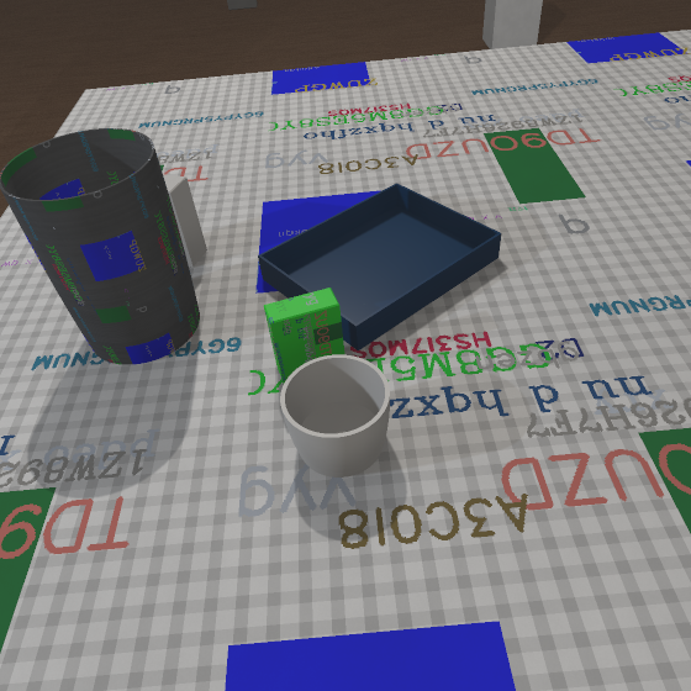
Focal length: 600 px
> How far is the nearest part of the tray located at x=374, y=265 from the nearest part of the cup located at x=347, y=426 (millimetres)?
45 millimetres
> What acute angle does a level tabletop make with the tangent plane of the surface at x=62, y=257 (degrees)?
89 deg
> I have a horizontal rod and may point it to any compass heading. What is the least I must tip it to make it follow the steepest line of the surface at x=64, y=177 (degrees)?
89 deg
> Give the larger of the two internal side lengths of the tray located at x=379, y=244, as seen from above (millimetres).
137 millimetres
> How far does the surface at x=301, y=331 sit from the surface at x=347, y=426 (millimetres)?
61 millimetres
